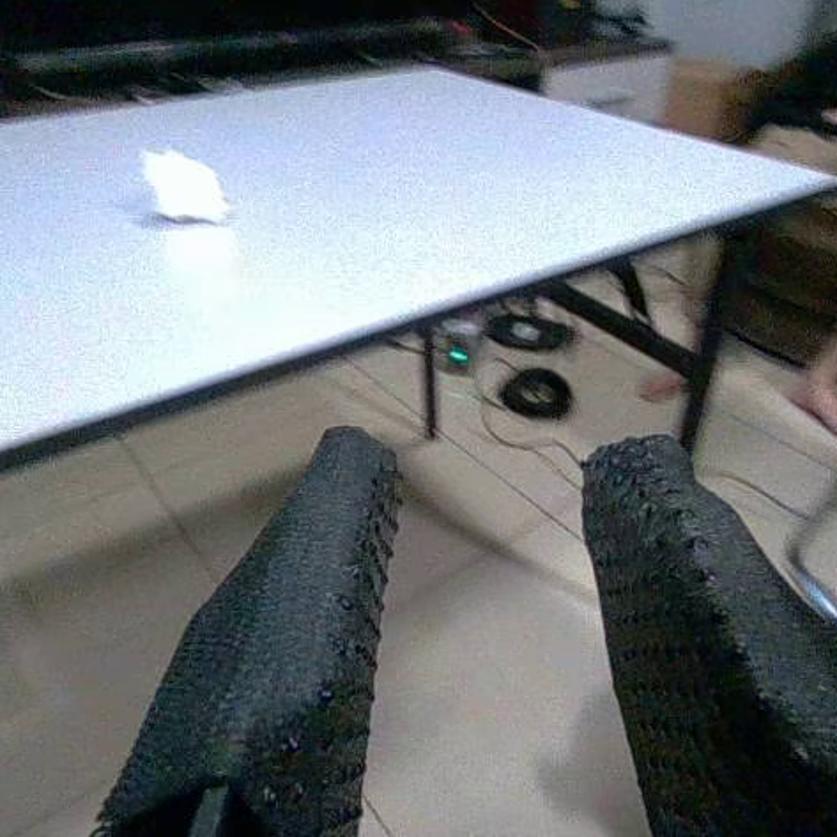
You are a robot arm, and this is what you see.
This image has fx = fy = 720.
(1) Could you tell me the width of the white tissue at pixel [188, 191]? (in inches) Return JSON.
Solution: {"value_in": 2}
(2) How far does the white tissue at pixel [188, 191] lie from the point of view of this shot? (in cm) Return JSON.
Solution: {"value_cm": 57}
